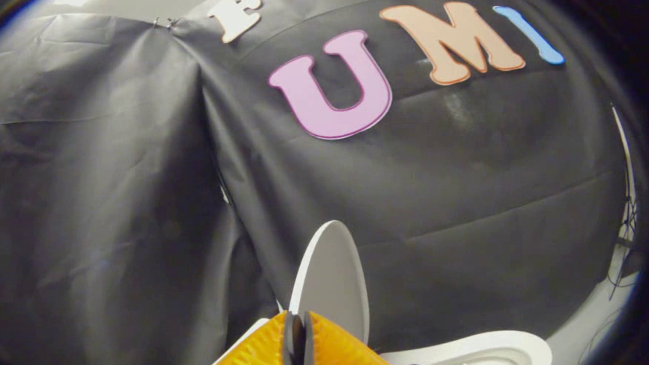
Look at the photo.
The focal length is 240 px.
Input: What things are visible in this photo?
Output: The photo shows a black sheet, several colourful letters, white rounded objects, and the orange-yellow fingers of a gripper.
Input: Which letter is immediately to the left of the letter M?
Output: The letter U.
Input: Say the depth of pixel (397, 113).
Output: I'd say 512 millimeters.
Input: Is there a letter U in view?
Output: Yes, there is.
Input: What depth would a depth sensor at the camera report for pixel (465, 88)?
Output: I'd estimate 451 millimeters.
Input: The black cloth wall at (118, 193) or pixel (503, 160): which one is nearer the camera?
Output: I'd say the black cloth wall at (118, 193).
